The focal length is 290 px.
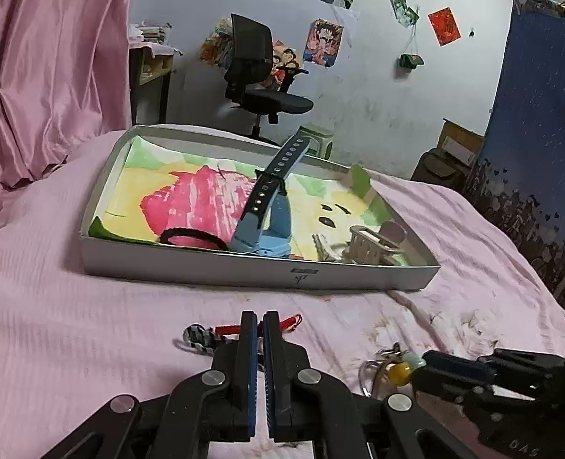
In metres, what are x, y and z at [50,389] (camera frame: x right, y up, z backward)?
(-0.109, -0.075, -0.090)

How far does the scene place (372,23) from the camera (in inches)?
71.61

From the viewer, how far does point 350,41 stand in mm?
1891

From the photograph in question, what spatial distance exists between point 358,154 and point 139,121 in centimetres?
180.7

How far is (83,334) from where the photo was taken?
0.418 feet

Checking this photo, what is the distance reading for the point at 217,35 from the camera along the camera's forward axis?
169.0 cm

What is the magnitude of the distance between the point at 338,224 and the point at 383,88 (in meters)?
2.288

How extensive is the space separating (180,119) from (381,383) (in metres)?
2.170

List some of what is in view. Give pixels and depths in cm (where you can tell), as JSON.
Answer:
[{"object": "pink curtain", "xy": [2, 58]}, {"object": "blue cloth", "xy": [557, 114]}, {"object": "black hair band", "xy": [192, 238]}, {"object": "red cord bracelet", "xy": [230, 329]}, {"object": "office chair", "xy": [258, 77]}, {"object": "grey tray", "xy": [216, 276], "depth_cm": 20.2}]

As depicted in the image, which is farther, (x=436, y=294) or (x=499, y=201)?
(x=499, y=201)

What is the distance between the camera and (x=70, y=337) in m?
0.121

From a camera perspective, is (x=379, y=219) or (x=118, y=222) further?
(x=379, y=219)

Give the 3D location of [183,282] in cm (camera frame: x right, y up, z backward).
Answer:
(-7.1, -3.8, -19.8)

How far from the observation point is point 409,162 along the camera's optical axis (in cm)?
259.3

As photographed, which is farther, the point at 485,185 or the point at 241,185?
the point at 485,185

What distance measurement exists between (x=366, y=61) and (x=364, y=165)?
933 mm

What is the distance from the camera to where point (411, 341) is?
22.6 cm

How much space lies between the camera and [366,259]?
11.13 inches
